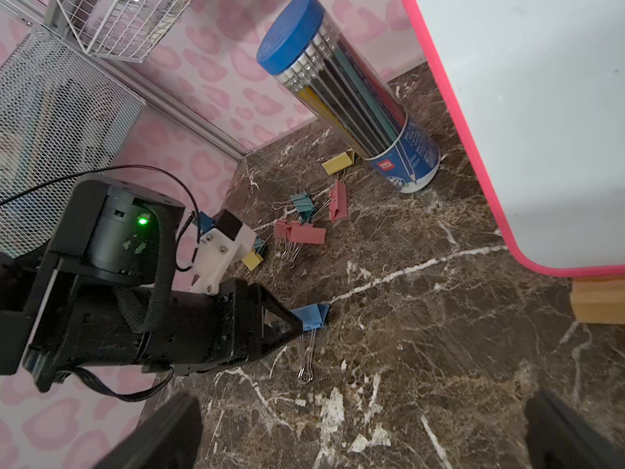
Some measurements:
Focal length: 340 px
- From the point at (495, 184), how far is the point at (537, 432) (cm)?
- I'd say 12.6 cm.
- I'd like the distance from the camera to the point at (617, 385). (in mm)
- Close to 188 mm.
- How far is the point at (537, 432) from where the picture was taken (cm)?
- It's 8.4 cm away.
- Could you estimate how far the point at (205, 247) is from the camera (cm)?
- 35.0 cm from the camera.
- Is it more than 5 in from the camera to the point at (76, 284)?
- Yep
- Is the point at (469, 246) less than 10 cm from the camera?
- Nope
